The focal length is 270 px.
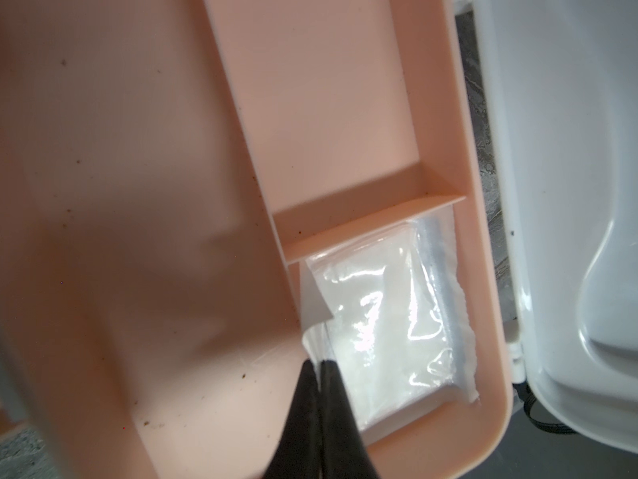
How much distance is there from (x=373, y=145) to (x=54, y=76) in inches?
4.06

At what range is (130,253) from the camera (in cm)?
9.8

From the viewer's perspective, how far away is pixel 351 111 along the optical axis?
3.85 inches

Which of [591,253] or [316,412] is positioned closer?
[316,412]

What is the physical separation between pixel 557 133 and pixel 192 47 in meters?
0.133

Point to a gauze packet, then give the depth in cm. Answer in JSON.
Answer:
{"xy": [384, 324], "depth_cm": 12.4}

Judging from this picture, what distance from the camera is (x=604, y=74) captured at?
9.1 centimetres

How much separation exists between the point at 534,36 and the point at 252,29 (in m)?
0.098

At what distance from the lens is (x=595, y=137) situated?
3.84 inches

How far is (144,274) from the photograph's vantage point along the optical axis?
0.333 feet

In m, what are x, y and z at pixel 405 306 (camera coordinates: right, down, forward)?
(0.040, 0.028, 0.123)

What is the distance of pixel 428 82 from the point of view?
0.094 m

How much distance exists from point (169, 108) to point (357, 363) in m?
0.121

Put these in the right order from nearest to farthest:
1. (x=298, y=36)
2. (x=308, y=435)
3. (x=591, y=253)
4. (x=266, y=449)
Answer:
(x=308, y=435)
(x=298, y=36)
(x=591, y=253)
(x=266, y=449)

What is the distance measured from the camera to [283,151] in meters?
0.096

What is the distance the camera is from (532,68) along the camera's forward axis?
3.68 inches

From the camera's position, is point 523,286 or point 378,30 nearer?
point 378,30

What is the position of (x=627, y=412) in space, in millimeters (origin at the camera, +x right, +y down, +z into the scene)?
(138, 72, 120)
